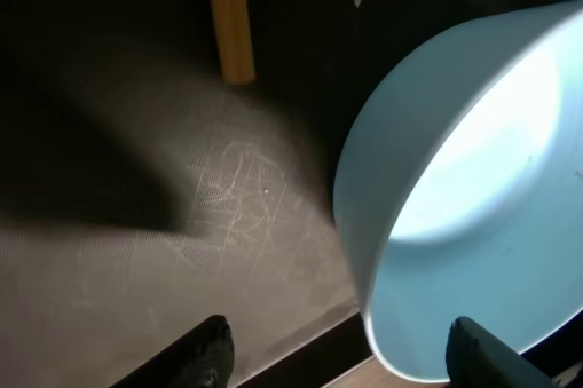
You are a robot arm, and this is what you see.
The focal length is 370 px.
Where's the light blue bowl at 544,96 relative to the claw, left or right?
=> right
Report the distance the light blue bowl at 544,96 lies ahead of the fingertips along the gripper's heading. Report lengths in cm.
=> ~6.2 centimetres
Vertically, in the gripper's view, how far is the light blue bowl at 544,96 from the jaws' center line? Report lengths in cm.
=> up: 5.0 centimetres
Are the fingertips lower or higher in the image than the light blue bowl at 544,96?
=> lower
